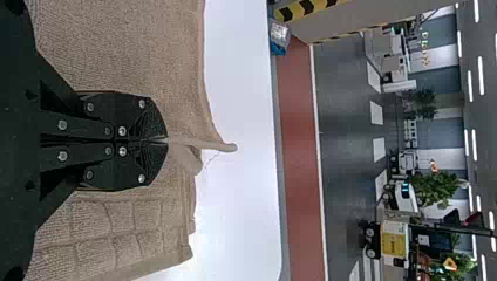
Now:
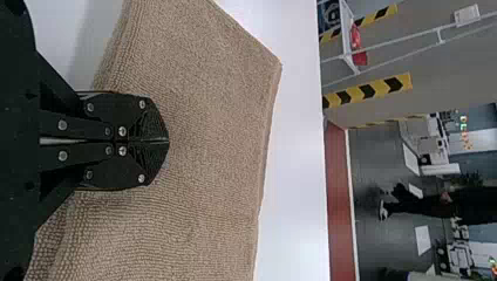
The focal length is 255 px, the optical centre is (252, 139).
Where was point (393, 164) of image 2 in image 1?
[356, 83]
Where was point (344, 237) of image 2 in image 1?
[308, 146]
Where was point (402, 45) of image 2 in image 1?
out of view
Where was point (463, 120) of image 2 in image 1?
[425, 36]
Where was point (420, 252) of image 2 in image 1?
[375, 159]
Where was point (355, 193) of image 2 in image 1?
[319, 110]
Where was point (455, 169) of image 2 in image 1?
[412, 85]
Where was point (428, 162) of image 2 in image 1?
[389, 80]
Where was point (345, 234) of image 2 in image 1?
[309, 144]
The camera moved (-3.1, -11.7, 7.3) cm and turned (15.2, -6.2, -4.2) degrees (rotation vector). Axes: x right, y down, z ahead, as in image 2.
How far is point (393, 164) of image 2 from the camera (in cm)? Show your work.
Same point in image 1: (356, 83)
Lens distortion: small
Without the rotation = (356, 83) rotated by (-15.2, 6.2, 4.2) degrees = (389, 159)
Parallax in y = 159 - 164 = -5 px, too small to triangulate
Depth ≈ 473.5 cm
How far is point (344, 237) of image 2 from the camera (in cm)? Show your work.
Same point in image 1: (308, 146)
Lens distortion: small
Without the rotation = (308, 146) rotated by (-15.2, 6.2, 4.2) degrees = (338, 223)
Parallax in y = 223 - 237 = -14 px
Pixels from centre = 223 - 139 = 84 px
Depth = (focal length * move down - pixels from centre * move ahead) / parallax = (255 * (-11.7) - 84 * 7.3) / (-14) = (-2983.5 - 613.2) / (-14) = -3596.7 / (-14) = 256.9 cm
